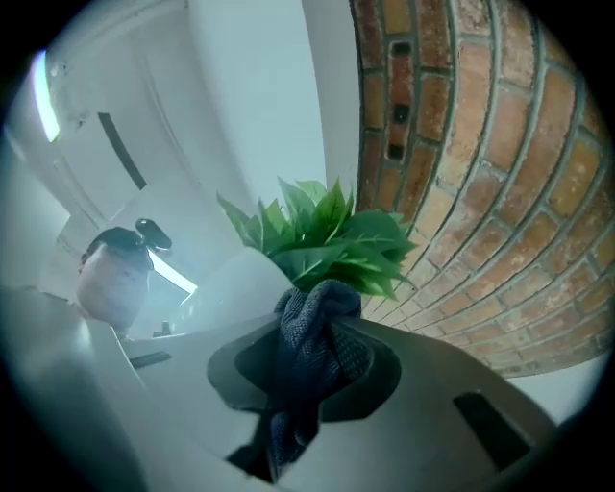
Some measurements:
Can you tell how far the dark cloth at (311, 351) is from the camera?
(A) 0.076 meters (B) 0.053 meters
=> (A) 0.076 meters
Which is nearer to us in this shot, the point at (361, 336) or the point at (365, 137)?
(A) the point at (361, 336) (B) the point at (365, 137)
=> (A) the point at (361, 336)
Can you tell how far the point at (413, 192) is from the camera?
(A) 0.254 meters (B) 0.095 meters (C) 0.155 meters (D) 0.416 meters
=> (A) 0.254 meters
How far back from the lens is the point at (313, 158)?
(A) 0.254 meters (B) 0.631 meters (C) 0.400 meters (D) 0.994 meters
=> (A) 0.254 meters
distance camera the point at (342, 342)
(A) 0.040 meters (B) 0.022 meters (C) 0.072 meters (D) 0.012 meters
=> (C) 0.072 meters
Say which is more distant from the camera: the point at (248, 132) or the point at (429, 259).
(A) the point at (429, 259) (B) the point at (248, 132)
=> (B) the point at (248, 132)
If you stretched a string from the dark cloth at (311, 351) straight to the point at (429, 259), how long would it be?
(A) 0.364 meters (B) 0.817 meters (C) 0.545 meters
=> (A) 0.364 meters
